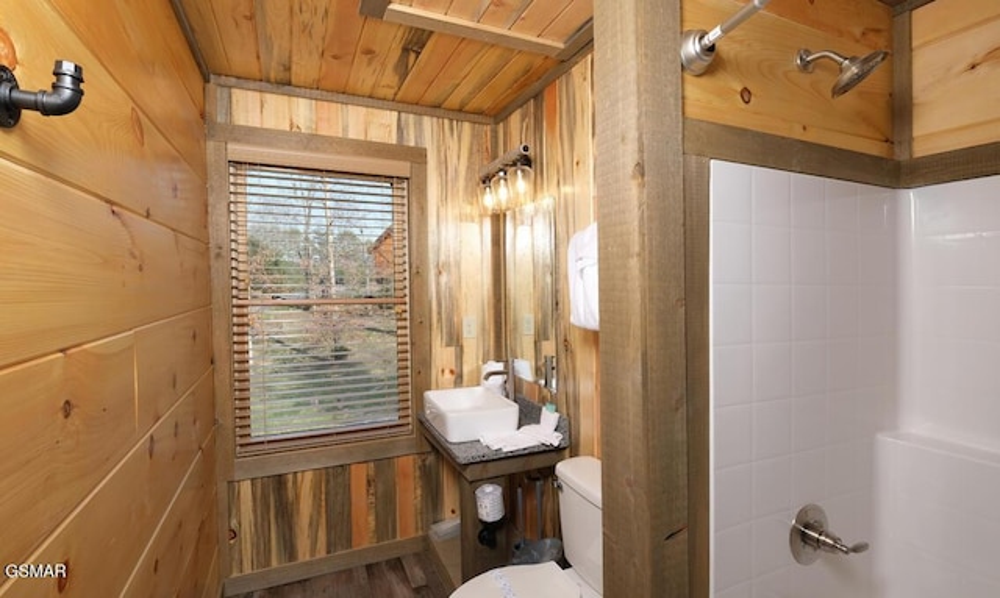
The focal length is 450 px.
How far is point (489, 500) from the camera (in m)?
1.943
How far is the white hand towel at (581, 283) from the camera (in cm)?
159.8
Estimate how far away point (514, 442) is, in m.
2.004
